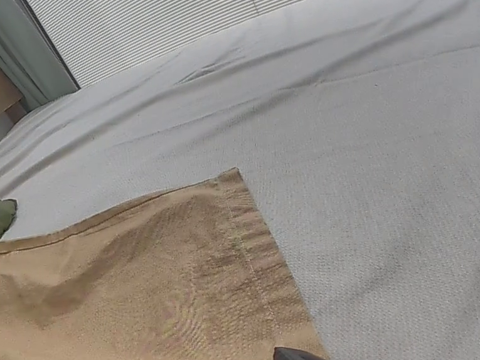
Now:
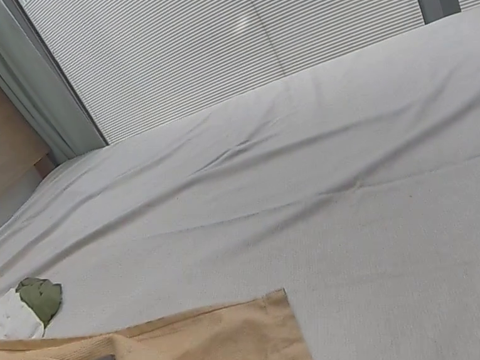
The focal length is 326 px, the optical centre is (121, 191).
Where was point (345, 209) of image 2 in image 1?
[306, 99]
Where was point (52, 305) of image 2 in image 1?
[4, 217]
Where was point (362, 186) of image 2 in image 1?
[324, 81]
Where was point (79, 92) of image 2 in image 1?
[52, 37]
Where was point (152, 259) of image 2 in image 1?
[107, 166]
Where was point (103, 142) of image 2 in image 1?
[76, 88]
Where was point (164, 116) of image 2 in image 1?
[137, 60]
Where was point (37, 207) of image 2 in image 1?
[6, 147]
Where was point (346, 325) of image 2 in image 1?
[304, 192]
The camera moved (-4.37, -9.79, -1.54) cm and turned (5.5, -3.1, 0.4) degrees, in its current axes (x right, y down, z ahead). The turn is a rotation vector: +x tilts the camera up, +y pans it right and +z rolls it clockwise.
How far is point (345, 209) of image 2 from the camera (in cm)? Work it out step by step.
In image 1: (306, 99)
Lens distortion: too large to triangulate
Estimated depth: about 35.4 cm
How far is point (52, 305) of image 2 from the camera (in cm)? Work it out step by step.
In image 1: (4, 217)
Lens distortion: too large to triangulate
Estimated depth: about 52.1 cm
